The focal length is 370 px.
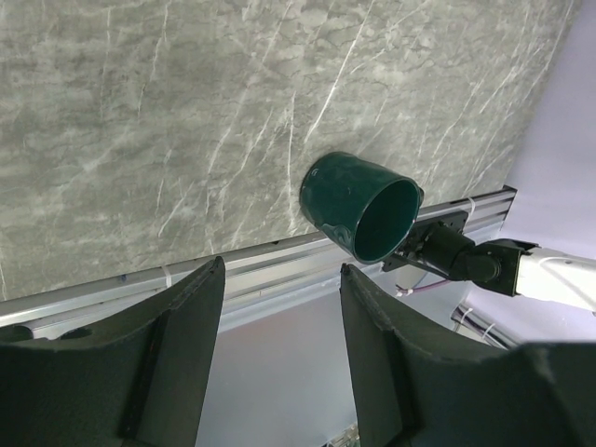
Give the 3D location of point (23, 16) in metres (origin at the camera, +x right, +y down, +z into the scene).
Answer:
(-0.144, -0.110, 0.190)

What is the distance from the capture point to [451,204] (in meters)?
0.586

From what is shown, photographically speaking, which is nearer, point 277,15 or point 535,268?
point 277,15

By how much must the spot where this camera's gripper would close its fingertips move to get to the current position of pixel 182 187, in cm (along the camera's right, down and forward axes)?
(-8.5, -4.8, 14.0)

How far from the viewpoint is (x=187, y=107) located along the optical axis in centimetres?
26.3

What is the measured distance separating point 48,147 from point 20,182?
27 mm

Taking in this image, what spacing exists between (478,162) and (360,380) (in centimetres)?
56.0

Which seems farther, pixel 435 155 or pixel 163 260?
pixel 435 155

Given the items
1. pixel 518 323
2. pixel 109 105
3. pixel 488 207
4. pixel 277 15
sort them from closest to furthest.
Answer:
pixel 109 105, pixel 277 15, pixel 488 207, pixel 518 323

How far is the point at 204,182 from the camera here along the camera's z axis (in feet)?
0.983

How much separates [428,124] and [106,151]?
36.4 centimetres

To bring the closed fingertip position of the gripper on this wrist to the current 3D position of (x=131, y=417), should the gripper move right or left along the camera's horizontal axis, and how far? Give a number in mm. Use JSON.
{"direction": "left", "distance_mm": 26}

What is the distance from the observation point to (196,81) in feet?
0.849

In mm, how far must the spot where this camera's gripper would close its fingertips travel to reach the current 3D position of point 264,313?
285

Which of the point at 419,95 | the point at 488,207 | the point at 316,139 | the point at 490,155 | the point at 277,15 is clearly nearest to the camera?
the point at 277,15

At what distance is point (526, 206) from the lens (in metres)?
0.721

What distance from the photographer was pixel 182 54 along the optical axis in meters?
0.245

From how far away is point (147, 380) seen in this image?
0.244ft

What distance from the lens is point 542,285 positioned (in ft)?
1.400

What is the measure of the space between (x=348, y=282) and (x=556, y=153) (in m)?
0.716

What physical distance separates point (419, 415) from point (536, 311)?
32.96 inches

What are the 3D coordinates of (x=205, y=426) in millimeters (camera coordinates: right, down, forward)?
(-114, 251, 452)

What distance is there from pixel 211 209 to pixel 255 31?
14.5 centimetres

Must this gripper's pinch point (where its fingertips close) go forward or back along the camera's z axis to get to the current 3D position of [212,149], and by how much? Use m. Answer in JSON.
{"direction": "forward", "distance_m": 0.141}

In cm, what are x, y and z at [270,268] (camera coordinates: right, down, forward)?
(-2.8, 4.6, 39.3)

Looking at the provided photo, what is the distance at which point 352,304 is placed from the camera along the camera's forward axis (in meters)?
0.124
